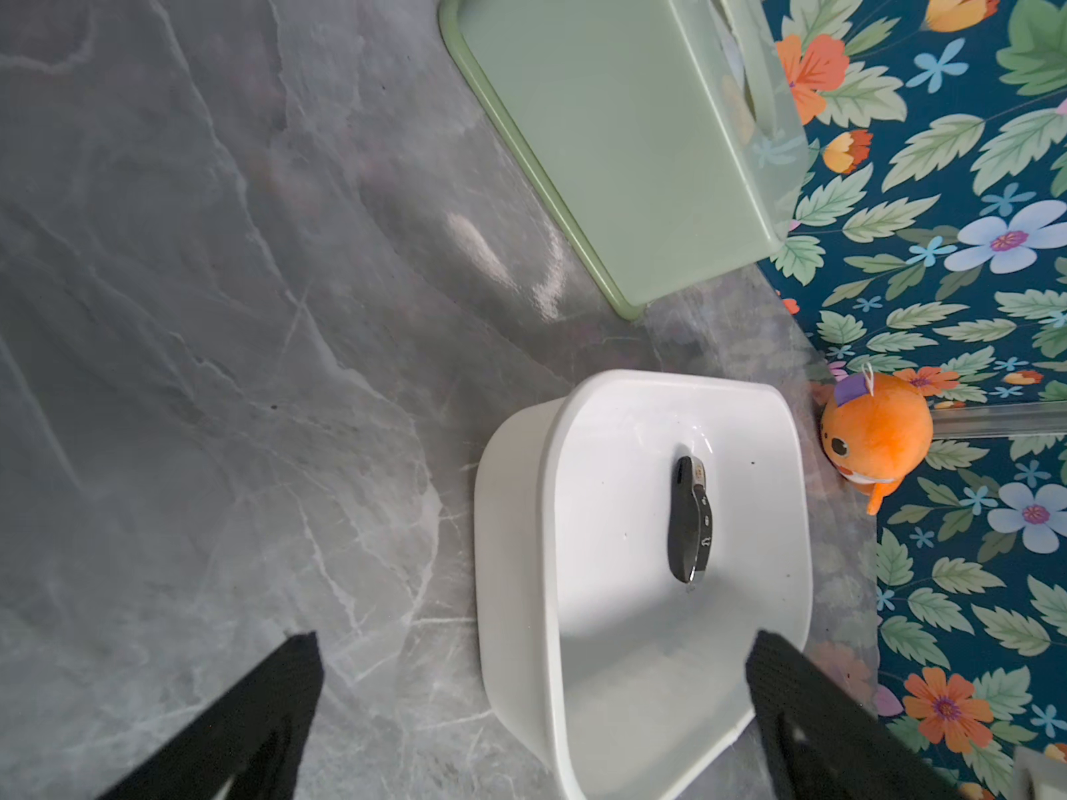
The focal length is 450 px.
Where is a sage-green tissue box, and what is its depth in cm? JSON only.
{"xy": [638, 104], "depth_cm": 20.3}
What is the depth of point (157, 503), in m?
0.133
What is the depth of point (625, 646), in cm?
25.4
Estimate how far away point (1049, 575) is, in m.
0.555
